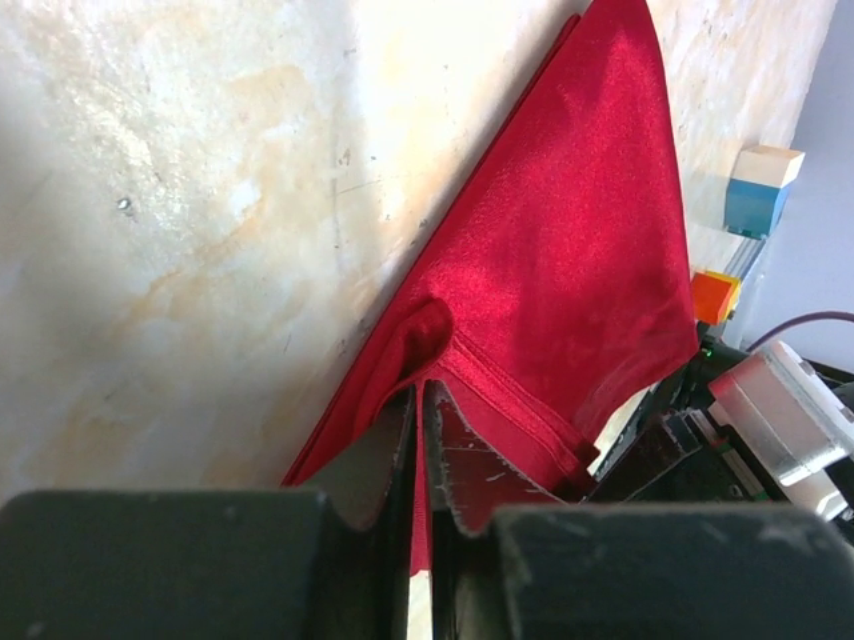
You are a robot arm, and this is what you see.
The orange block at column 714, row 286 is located 0.342 metres from the end effector's fingertips.
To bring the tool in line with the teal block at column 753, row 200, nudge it right.
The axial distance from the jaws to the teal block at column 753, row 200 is 0.242 metres.
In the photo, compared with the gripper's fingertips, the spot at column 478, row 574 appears lower.
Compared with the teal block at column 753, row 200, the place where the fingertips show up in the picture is lower.
